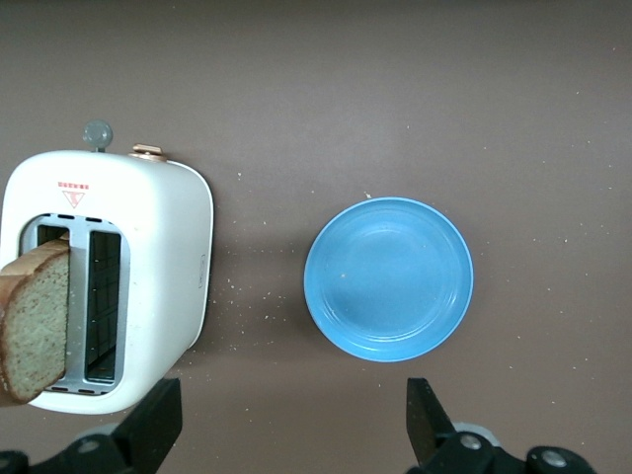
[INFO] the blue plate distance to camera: 467mm
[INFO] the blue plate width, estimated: 199mm
